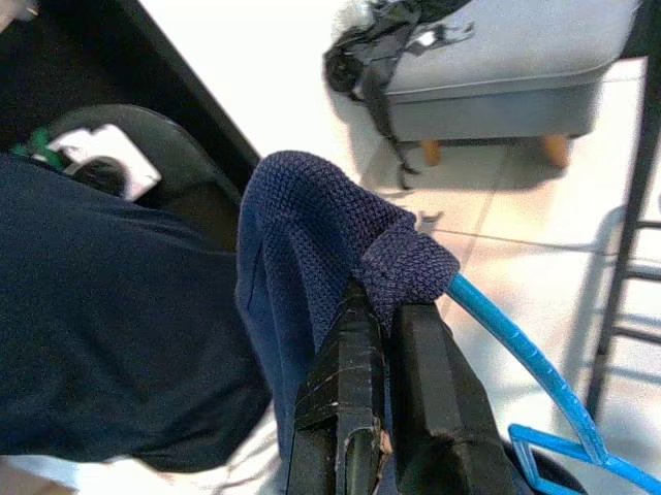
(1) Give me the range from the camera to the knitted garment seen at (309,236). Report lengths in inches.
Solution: 4.3
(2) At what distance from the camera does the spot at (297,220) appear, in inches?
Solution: 4.3
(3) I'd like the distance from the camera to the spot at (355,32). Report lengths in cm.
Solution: 90.9
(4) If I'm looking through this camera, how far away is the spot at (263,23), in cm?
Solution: 81.2
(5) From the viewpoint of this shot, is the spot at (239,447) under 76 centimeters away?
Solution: yep
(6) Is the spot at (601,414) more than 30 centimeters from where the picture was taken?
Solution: yep
